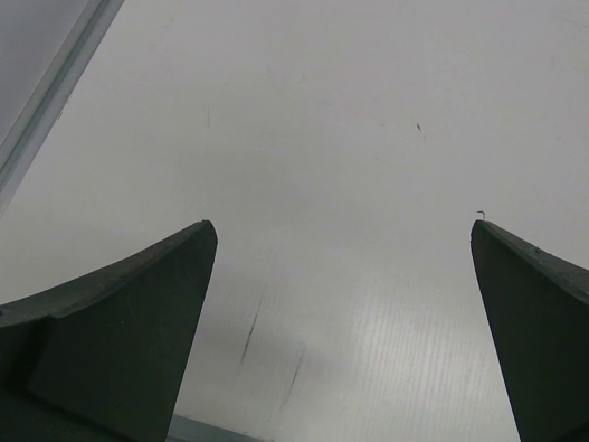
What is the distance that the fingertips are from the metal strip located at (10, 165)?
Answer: 36.6 centimeters in a straight line.
